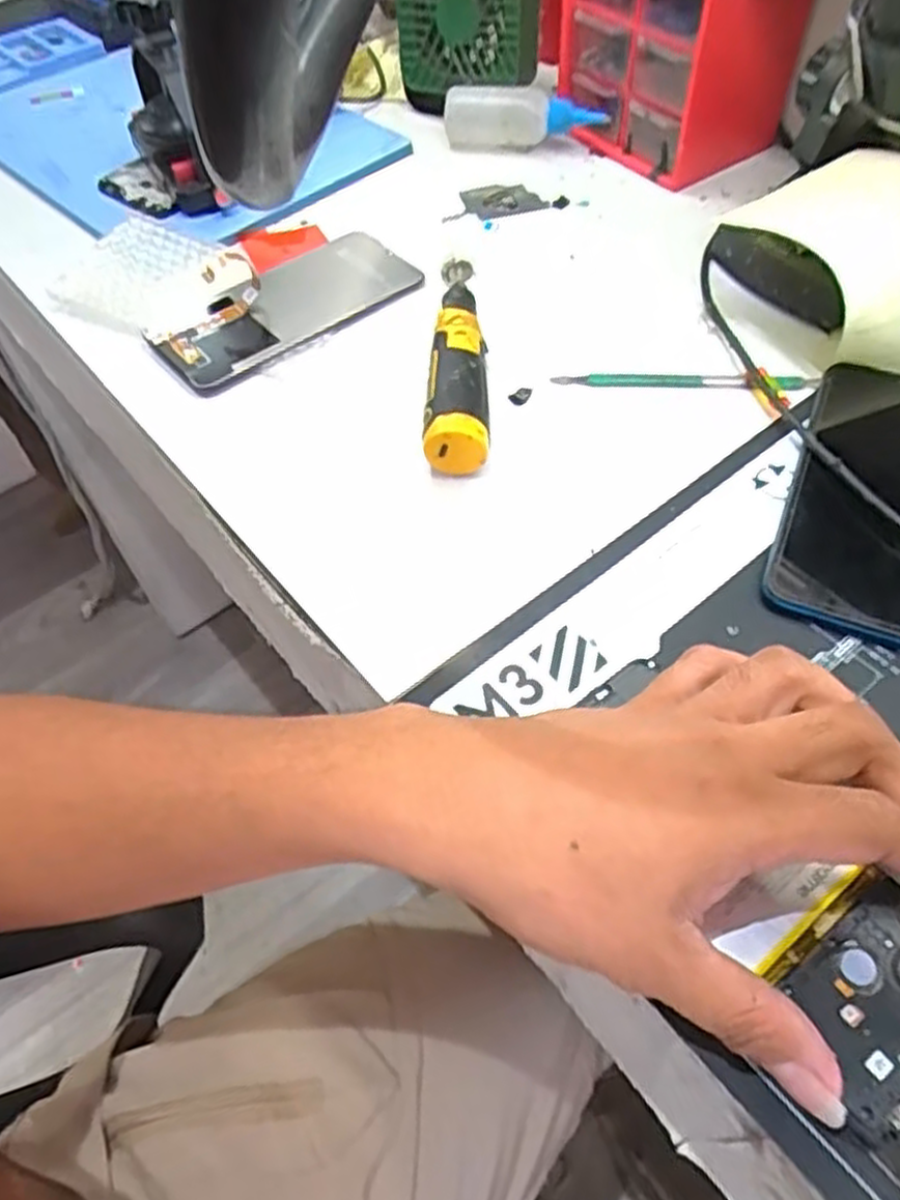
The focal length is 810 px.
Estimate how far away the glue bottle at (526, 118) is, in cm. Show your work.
Opposite edges: (443, 119), (609, 117)
Real size parallel to the image plane ≈ 12.1 cm
Size in pixels = sqrt((609 - 443)^2 + (119 - 117)^2) = 166 px
Distance = focal length * real size / size in pixels = 810 * 12.1 / 166 = 59.0 cm
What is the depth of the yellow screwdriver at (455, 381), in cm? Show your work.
Opposite edges: (457, 262), (455, 477)
Real size parallel to the image plane ≈ 11.7 cm
Size in pixels = sqrt((457 - 455)^2 + (477 - 262)^2) = 215 px
Distance = focal length * real size / size in pixels = 810 * 11.7 / 215 = 44.1 cm
